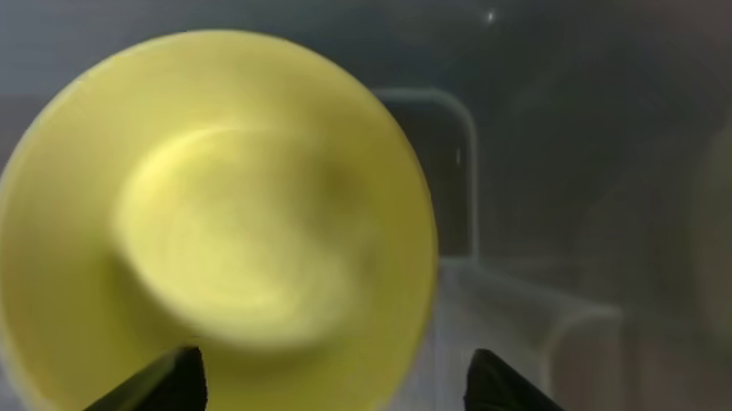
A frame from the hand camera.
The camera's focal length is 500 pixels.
camera-to-spot at 445,310 distance: 198 millimetres
the spot at 601,376 → the spot at 445,310 length: 65 millimetres
the spot at 320,346 vs the spot at 700,330 nearer camera: The spot at 320,346
distance from camera to the spot at 317,284: 178 millimetres
the spot at 731,81 z-depth: 214 millimetres
